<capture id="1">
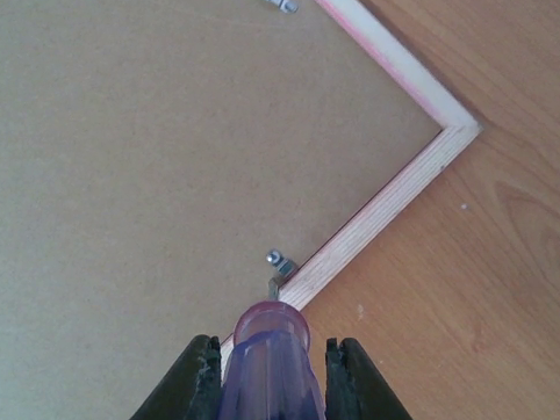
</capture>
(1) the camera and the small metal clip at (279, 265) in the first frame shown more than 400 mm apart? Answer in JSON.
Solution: {"result": false}
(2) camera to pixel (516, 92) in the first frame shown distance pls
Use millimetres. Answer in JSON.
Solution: {"result_mm": 274}
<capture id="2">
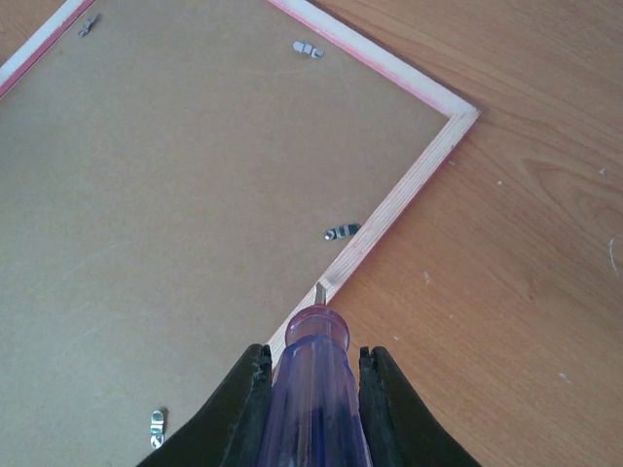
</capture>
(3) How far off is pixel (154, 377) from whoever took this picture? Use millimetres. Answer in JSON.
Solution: {"result_mm": 255}
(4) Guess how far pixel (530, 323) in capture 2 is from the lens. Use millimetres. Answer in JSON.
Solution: {"result_mm": 246}
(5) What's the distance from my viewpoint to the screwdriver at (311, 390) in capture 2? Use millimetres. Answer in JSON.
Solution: {"result_mm": 82}
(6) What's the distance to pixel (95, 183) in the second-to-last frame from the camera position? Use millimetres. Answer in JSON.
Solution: {"result_mm": 242}
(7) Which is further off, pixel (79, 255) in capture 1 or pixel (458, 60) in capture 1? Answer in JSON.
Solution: {"result": "pixel (458, 60) in capture 1"}
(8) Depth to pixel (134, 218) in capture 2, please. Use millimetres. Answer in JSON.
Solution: {"result_mm": 281}
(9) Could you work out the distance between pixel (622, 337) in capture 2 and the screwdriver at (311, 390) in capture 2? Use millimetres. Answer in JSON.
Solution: {"result_mm": 255}
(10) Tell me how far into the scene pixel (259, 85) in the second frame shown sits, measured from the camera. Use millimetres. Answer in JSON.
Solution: {"result_mm": 295}
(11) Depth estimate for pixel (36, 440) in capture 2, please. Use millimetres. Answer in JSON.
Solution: {"result_mm": 255}
